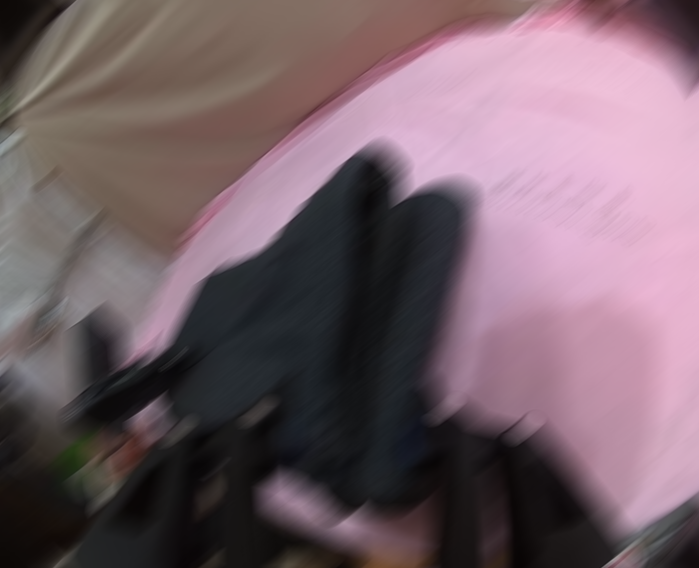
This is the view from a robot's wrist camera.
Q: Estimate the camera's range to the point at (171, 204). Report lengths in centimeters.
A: Roughly 78 centimeters from the viewpoint.
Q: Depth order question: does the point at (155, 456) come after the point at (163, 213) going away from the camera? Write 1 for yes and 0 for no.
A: 0
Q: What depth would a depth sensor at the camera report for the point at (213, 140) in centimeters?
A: About 57 centimeters from the camera.
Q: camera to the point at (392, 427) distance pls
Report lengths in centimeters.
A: Around 8 centimeters.
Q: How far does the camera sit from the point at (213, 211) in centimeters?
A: 85 centimeters, roughly.
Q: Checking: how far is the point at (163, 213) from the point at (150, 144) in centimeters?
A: About 33 centimeters, straight-line.
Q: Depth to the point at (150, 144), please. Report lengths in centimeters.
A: Roughly 54 centimeters from the viewpoint.
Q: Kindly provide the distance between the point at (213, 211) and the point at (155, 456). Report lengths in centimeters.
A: About 97 centimeters, straight-line.
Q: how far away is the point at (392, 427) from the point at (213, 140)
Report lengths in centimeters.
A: Estimated: 77 centimeters.
